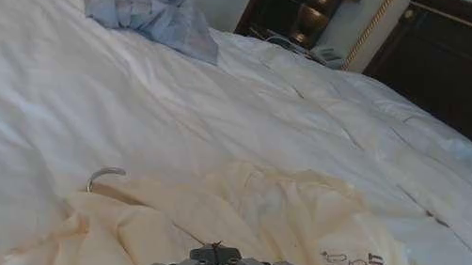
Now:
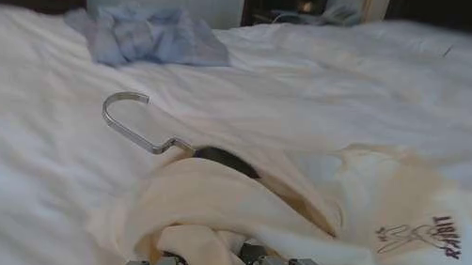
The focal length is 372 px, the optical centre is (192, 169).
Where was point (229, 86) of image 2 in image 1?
[211, 84]
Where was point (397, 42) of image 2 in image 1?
[368, 97]
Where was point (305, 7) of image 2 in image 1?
[298, 37]
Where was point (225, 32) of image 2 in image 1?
[219, 33]
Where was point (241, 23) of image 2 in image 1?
[235, 30]
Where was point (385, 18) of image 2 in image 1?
[364, 72]
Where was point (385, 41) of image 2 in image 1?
[359, 92]
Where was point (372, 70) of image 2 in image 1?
[341, 113]
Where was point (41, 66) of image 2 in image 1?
[31, 0]
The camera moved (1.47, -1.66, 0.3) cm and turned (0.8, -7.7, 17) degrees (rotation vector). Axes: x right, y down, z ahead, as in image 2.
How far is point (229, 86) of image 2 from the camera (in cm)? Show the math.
Same point in image 1: (211, 84)
Lens distortion: small
With the camera's turn undone = (211, 84) rotated by (-0.8, 7.7, -17) degrees = (236, 79)
Shift in x = 236 - 229 = 7 px, too small to triangulate
Estimated depth ≈ 84.8 cm
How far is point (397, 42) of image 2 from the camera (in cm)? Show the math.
Same point in image 1: (368, 97)
Lens distortion: small
With the camera's turn undone = (368, 97) rotated by (-0.8, 7.7, -17) degrees = (401, 38)
Shift in x = 401 - 397 = 4 px, too small to triangulate
Estimated depth ≈ 149.8 cm
